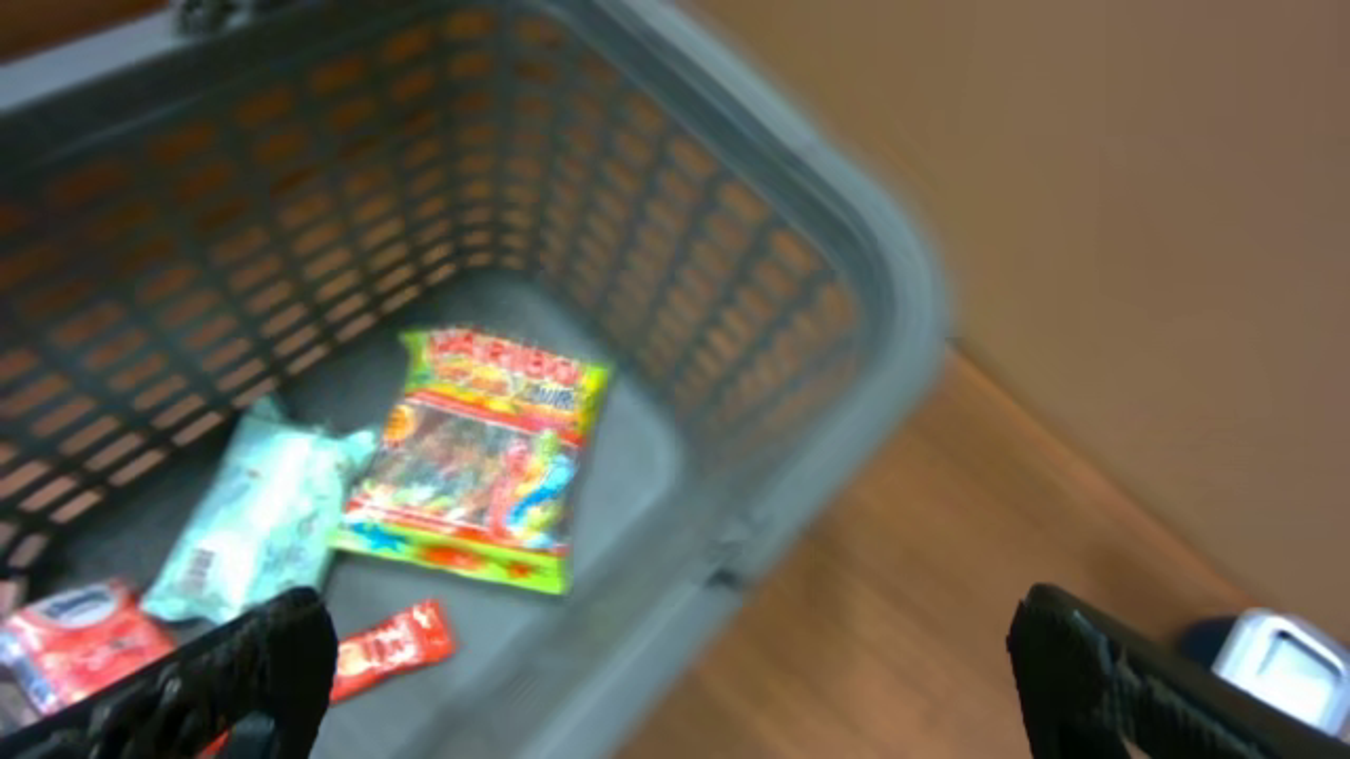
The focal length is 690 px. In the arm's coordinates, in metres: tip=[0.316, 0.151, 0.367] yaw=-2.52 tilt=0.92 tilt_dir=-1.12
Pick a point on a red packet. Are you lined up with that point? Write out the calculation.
Red packet: pixel (410, 641)
Spot straight below the gripper: (582, 665)
Gap right in the picture: about -0.078 m
Gap up in the picture: about 0.021 m
Picture right, in the arm's axes = (cos(yaw), sin(yaw)) = (cos(-2.52), sin(-2.52)) = (-0.813, -0.582)
Picture up, in the arm's axes = (-sin(yaw), cos(yaw)) = (0.582, -0.813)
Move = gap right * picture right + gap up * picture up = -0.078 * (-0.813, -0.582) + 0.021 * (0.582, -0.813) = (0.076, 0.028) m
Target = tip + move = (0.316, 0.151) + (0.076, 0.028) = (0.392, 0.179) m
Distance to move = sqrt(0.076^2 + 0.028^2) = 0.081 m
Lined up (within 0.02 m)? 0.081 >= 0.02, so no
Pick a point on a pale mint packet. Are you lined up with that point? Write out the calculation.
Pale mint packet: pixel (249, 551)
Spot straight below the gripper: (582, 665)
Gap right in the picture: about -0.169 m
Gap up in the picture: about 0.065 m
Picture right, in the arm's axes = (cos(yaw), sin(yaw)) = (cos(-2.52), sin(-2.52)) = (-0.813, -0.582)
Picture up, in the arm's axes = (-sin(yaw), cos(yaw)) = (0.582, -0.813)
Move = gap right * picture right + gap up * picture up = -0.169 * (-0.813, -0.582) + 0.065 * (0.582, -0.813) = (0.175, 0.046) m
Target = tip + move = (0.316, 0.151) + (0.175, 0.046) = (0.491, 0.197) m
Distance to move = sqrt(0.175^2 + 0.046^2) = 0.181 m
Lined up (within 0.02 m)? 0.181 >= 0.02, so no
